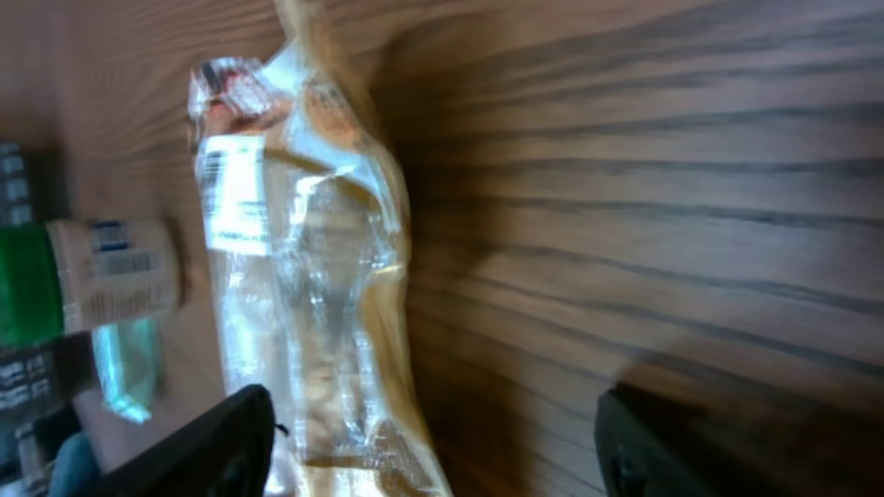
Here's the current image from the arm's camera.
Would you disagree or agree with calling it a mistake to say the green ribbed lid is right of the gripper from the camera's view?
(A) disagree
(B) agree
=> B
Were the green ribbed lid dragged directly toward the gripper, would it drift left or right in this view?
(A) right
(B) left
=> A
